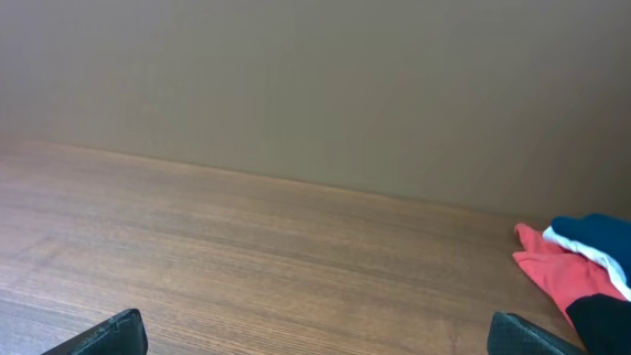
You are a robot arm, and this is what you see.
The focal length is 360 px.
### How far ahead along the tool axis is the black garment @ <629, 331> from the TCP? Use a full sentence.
Counting only the direction the gripper points, the black garment @ <629, 331> is ahead of the jaw tips by 169 mm.

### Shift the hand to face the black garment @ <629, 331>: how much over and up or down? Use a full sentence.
Lining the jaws up with the black garment @ <629, 331> requires a translation of 270 mm to the right and 169 mm down.

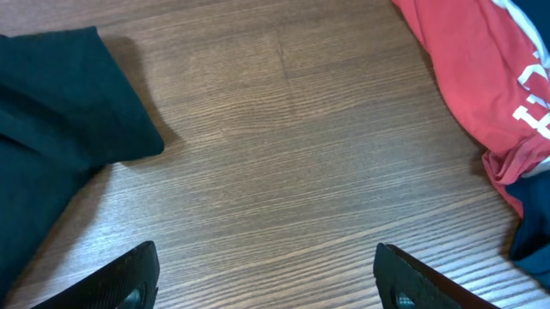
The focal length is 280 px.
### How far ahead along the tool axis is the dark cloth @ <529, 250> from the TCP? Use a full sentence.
Counting only the direction the gripper points, the dark cloth @ <529, 250> is ahead of the jaw tips by 128 mm.

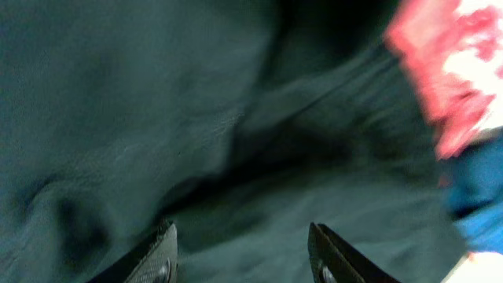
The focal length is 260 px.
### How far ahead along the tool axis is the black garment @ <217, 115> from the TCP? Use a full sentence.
Counting only the direction the gripper points, the black garment @ <217, 115> is ahead of the jaw tips by 78 mm.

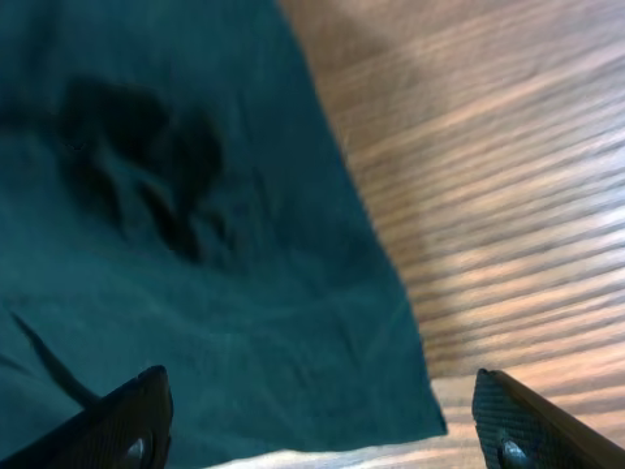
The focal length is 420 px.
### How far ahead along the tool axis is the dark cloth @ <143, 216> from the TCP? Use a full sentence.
Counting only the direction the gripper points, the dark cloth @ <143, 216> is ahead of the jaw tips by 84 mm.

